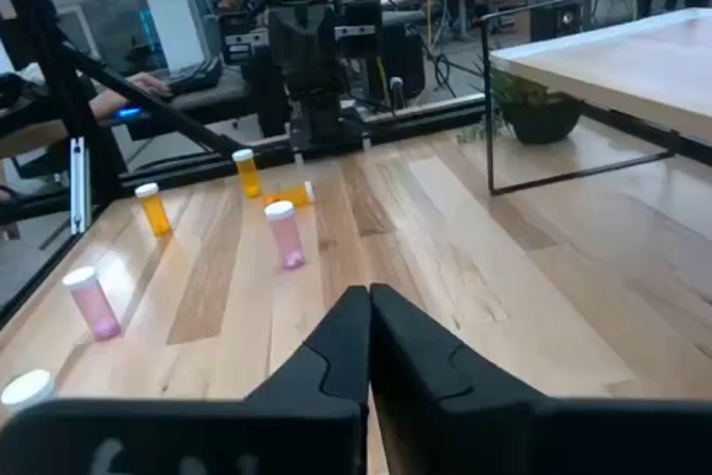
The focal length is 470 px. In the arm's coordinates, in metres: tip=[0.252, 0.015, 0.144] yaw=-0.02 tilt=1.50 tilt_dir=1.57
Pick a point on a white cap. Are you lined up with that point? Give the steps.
White cap: pixel (31, 388)
Going straight down, the gripper lands: below the picture
Gap right in the picture: about -0.204 m
Gap up in the picture: about 0.114 m
Picture right, in the arm's axes = (cos(yaw), sin(yaw)) = (cos(-0.02), sin(-0.02)) = (1.000, -0.020)
Picture up, in the arm's axes = (-sin(yaw), cos(yaw)) = (0.020, 1.000)
Move = gap right * picture right + gap up * picture up = -0.204 * (1.000, -0.020) + 0.114 * (0.020, 1.000) = (-0.202, 0.118) m
New position = tip + move = (0.252, 0.015) + (-0.202, 0.118) = (0.050, 0.133) m
Length of the move = sqrt((-0.202)^2 + 0.118^2) = 0.234 m
Lined up (within 0.02 m)? 0.234 >= 0.02, so no
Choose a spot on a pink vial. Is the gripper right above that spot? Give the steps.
Pink vial: pixel (82, 282)
Going straight down, the gripper lands: below the picture
Gap right in the picture: about -0.231 m
Gap up in the picture: about 0.233 m
Picture right, in the arm's axes = (cos(yaw), sin(yaw)) = (cos(-0.02), sin(-0.02)) = (1.000, -0.020)
Picture up, in the arm's axes = (-sin(yaw), cos(yaw)) = (0.020, 1.000)
Move = gap right * picture right + gap up * picture up = -0.231 * (1.000, -0.020) + 0.233 * (0.020, 1.000) = (-0.226, 0.238) m
New position = tip + move = (0.252, 0.015) + (-0.226, 0.238) = (0.026, 0.253) m
Length of the move = sqrt((-0.226)^2 + 0.238^2) = 0.328 m
Lined up (within 0.02 m)? 0.328 >= 0.02, so no
